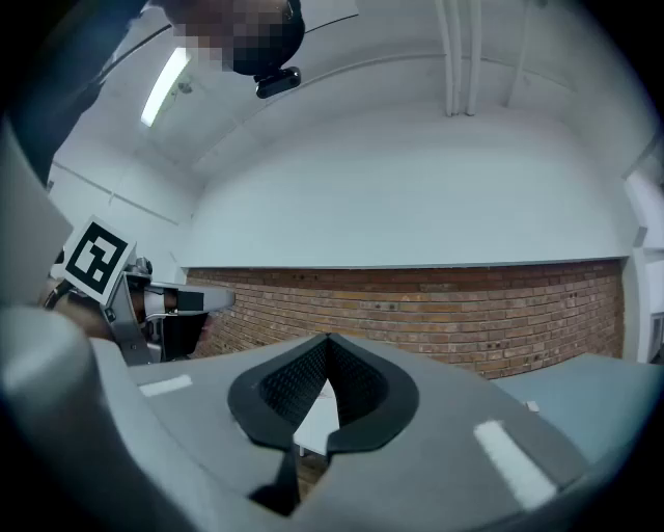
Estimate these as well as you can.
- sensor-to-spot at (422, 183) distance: 81.2 cm
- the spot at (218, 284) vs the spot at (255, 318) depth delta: 30.2 cm
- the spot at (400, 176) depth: 87.6 cm
